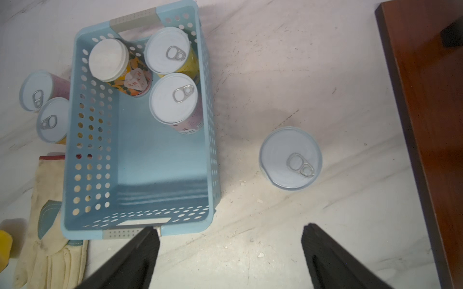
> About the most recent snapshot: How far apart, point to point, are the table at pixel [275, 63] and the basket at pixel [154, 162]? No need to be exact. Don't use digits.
Twenty-seven centimetres.
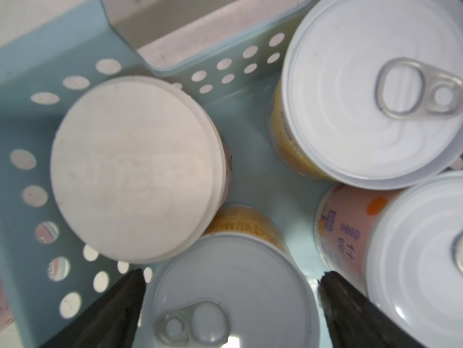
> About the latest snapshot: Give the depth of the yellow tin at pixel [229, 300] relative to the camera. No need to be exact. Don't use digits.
Eight centimetres.
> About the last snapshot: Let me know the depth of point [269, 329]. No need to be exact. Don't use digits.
Eight centimetres.
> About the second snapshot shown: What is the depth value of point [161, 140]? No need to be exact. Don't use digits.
Seven centimetres.
